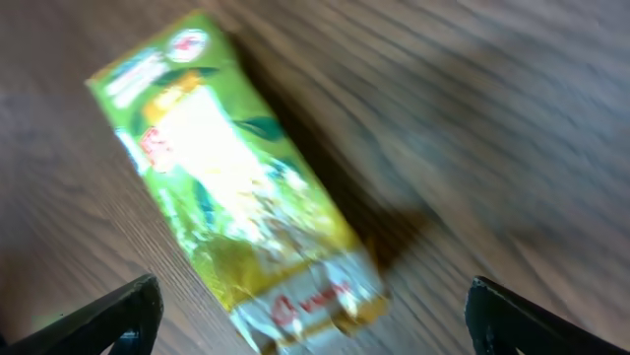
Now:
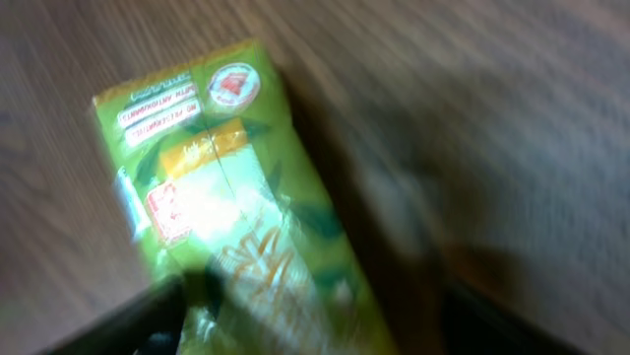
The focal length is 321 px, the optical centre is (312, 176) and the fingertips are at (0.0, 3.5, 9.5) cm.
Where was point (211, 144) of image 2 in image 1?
[176, 92]
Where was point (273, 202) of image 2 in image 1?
[231, 122]
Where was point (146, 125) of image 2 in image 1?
[128, 91]
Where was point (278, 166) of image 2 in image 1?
[230, 96]
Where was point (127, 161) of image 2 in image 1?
[121, 120]
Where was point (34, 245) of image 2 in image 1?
[78, 232]
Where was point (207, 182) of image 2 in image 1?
[181, 120]
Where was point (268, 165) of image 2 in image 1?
[222, 96]
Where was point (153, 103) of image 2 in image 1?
[130, 73]
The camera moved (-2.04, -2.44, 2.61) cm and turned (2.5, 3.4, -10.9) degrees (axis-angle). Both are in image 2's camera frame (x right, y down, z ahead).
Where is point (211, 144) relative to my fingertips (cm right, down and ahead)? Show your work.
Same point in image 1: (176, 92)
Lens distortion: small
Corrected for the turn = (176, 92) rotated by (-2.5, -3.4, 10.9) degrees = (172, 79)
Shift in y = 79 − 144 = -65 px
Pixels from centre = 79 − 176 = -97 px
Depth = (focal length × move down − pixels from centre × move ahead) ÷ shift = (321 × (-2.44) − (-97) × 2.61) ÷ (-65) = (-783.24 − (-253.17)) ÷ (-65) = -530.07 ÷ (-65) = 8.2 cm
Right of the camera = (x − centre x) × depth ÷ focal length = (211 − 312) × 8.2 ÷ 321 = -2.6 cm
Down from the camera = (y − centre y) × depth ÷ focal length = (144 − 176) × 8.2 ÷ 321 = -0.8 cm
Offset = (right, down, depth) − fingertips = (-2.6, -0.8, 8.2) − (0.0, 3.5, 9.5) = (-2.6, -4.3, -1.3) cm
Is that point where the fingertips would close? no
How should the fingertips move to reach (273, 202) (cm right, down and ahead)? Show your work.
Same point in image 1: (231, 122)
Lens distortion: small
Corrected for the turn = (231, 122) rotated by (-2.5, -3.4, 10.9) degrees = (222, 119)
Shift in y = 119 − 202 = -83 px
Pixels from centre = 119 − 176 = -57 px
Depth = (focal length × move down − pixels from centre × move ahead) ÷ shift = (321 × (-2.44) − (-57) × 2.61) ÷ (-83) = (-783.24 − (-148.77)) ÷ (-83) = -634.47 ÷ (-83) = 7.6 cm
Right of the camera = (x − centre x) × depth ÷ focal length = (273 − 312) × 7.6 ÷ 321 = -0.9 cm
Down from the camera = (y − centre y) × depth ÷ focal length = (202 − 176) × 7.6 ÷ 321 = 0.6 cm
Offset = (right, down, depth) − fingertips = (-0.9, 0.6, 7.6) − (0.0, 3.5, 9.5) = (-0.9, -2.9, -1.9) cm
Is that point where the fingertips would close? no
